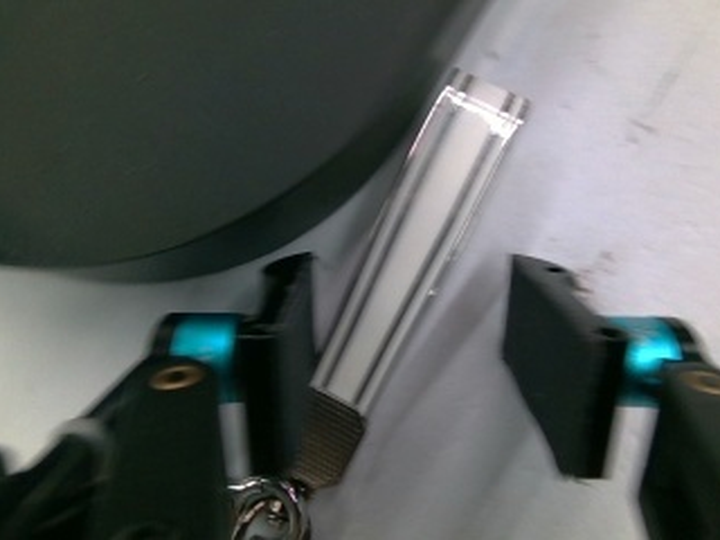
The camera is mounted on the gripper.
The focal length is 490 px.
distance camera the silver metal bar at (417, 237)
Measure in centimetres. Roughly 11.4 cm.
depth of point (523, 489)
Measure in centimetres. Point (523, 489) sits about 10.5 cm away.
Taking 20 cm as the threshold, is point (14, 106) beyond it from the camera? no
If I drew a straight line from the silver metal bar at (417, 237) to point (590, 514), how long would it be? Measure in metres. Somewhere around 0.071 m.
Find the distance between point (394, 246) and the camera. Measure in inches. Around 4.5 in.
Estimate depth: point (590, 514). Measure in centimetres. The camera is 10.4 cm from point (590, 514).
